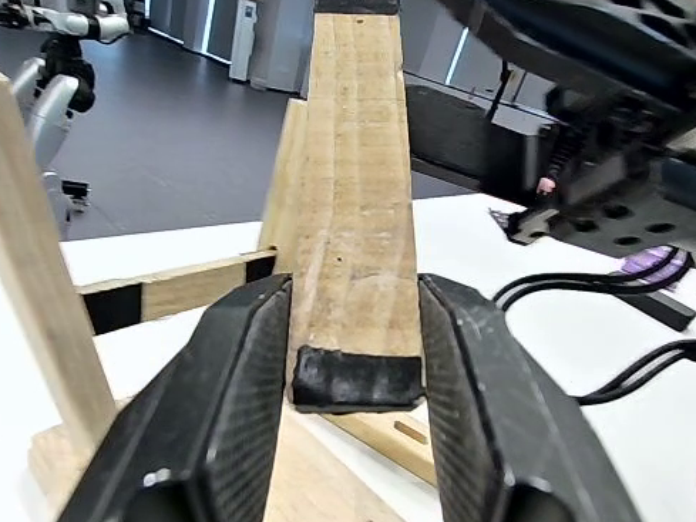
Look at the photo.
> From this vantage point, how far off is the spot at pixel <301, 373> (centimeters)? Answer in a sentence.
The spot at pixel <301, 373> sits about 9.5 cm away.
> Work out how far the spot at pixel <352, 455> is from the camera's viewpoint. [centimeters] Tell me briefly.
Roughly 33.4 cm.
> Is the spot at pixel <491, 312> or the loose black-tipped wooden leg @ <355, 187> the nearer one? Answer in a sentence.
The spot at pixel <491, 312> is in front.
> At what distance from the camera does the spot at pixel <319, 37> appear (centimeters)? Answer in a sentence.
The camera is 14.1 cm from the spot at pixel <319, 37>.
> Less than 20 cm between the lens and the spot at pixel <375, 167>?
Yes.
